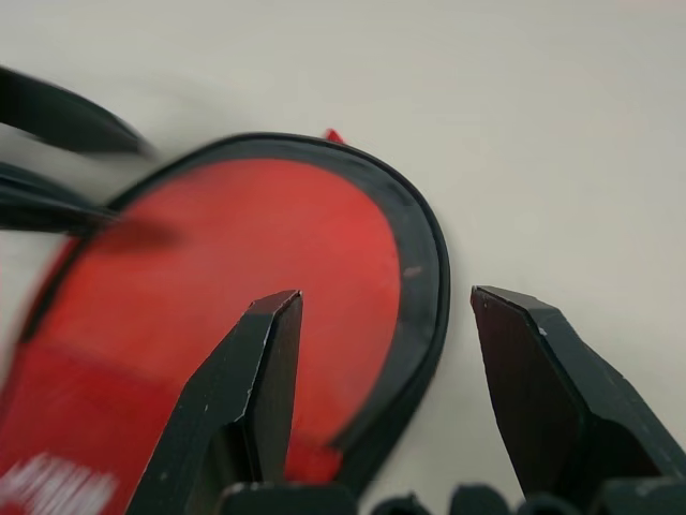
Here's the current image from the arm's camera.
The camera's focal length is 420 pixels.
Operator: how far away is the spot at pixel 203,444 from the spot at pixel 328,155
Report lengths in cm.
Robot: 18.9 centimeters
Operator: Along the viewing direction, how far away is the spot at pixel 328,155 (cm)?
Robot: 22.8 centimeters
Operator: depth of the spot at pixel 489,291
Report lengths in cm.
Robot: 9.5 centimeters
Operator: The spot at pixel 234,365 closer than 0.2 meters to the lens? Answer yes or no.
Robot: yes
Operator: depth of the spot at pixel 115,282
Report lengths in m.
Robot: 0.191 meters
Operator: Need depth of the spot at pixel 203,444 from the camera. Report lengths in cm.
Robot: 5.8 centimeters
